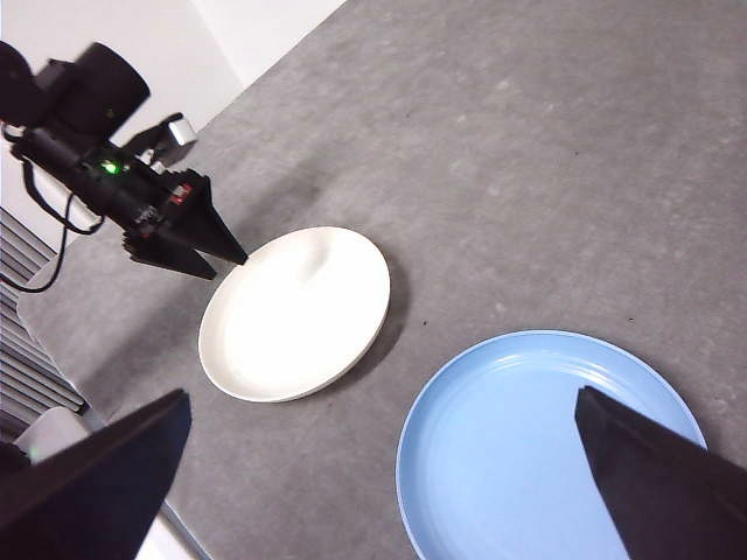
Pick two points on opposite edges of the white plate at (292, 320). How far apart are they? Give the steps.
Actual size ≈ 19.5 cm
Opposite edges: (221, 389), (369, 241)
Size in pixels = sqrt((369 - 221)^2 + (389 - 241)^2) = 209 px
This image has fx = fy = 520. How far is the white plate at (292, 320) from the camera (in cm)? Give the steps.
Depth = focal length * actual size / size in pixels = 520 * 19.5 / 209 = 48.5 cm
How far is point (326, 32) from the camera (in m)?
0.879
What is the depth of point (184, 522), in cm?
43.6
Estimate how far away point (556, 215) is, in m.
0.492
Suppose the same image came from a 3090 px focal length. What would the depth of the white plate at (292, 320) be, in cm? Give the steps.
Depth = focal length * actual size / size in pixels = 3090 * 19.5 / 209 = 288.3 cm
